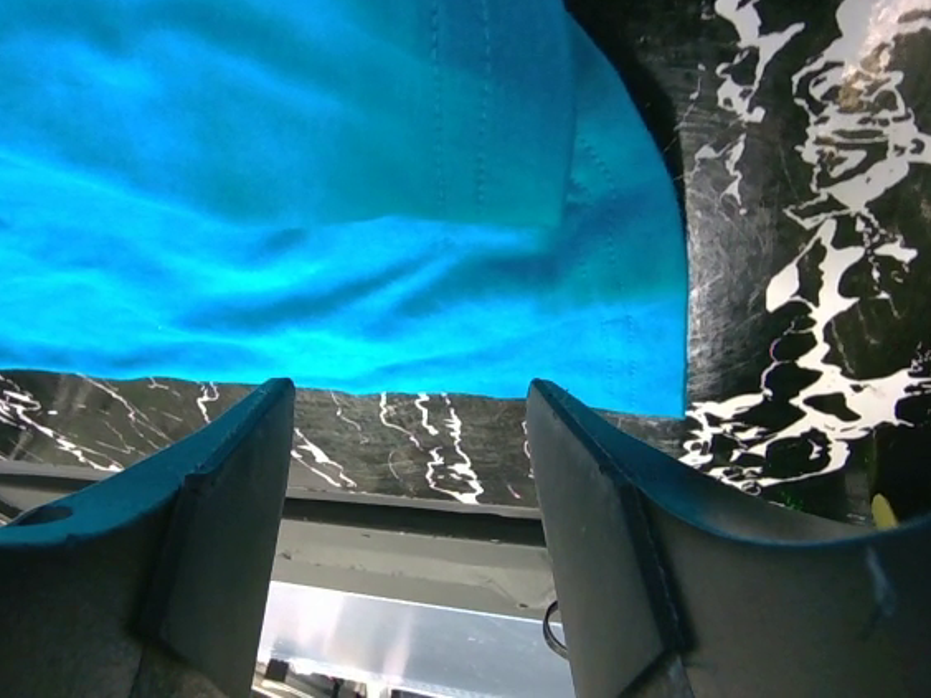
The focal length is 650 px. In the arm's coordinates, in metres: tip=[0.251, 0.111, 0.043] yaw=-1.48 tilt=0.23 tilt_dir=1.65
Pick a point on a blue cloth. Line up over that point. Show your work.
Blue cloth: pixel (319, 146)
Where the gripper would land: (436, 295)
Offset right in the image ≈ -0.017 m
Offset up in the image ≈ 0.061 m
Image right, in the arm's axes = (cos(yaw), sin(yaw)) = (cos(-1.48), sin(-1.48)) = (0.091, -0.996)
Image up, in the arm's axes = (-sin(yaw), cos(yaw)) = (0.996, 0.091)
Move = offset right × image right + offset up × image up = -0.017 × (0.091, -0.996) + 0.061 × (0.996, 0.091) = (0.059, 0.022) m
Goal = tip + move = (0.251, 0.111) + (0.059, 0.022) = (0.310, 0.133) m
Length of the move = √(0.059² + 0.022²) = 0.063 m
Lined up before the move (within 0.02 m)? 0.063 ≥ 0.02, so no
